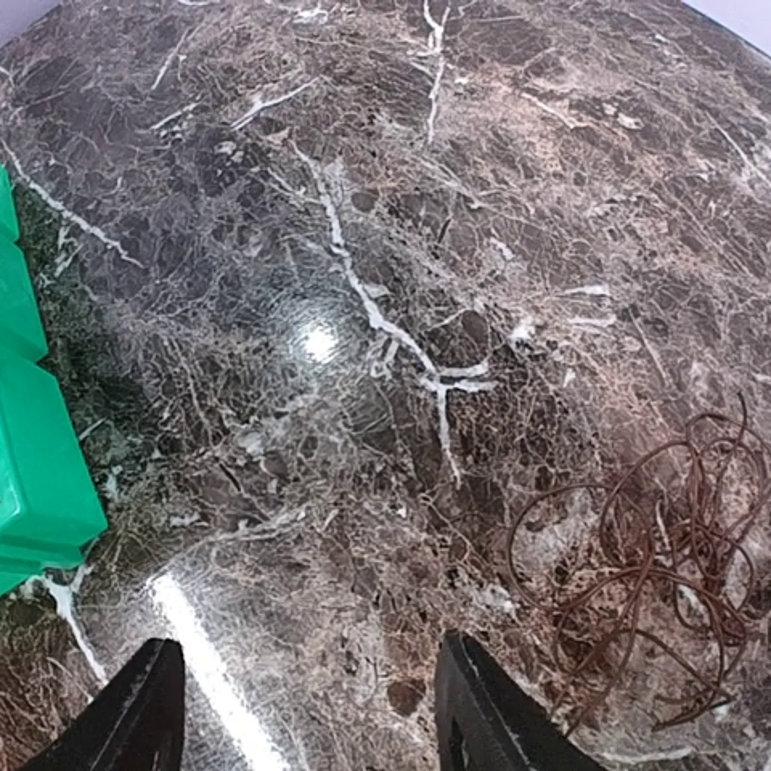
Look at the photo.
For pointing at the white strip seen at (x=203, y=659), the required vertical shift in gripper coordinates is down.
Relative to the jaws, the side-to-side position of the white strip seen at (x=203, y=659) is 2 inches to the left.
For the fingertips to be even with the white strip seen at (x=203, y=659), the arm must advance 3 inches.
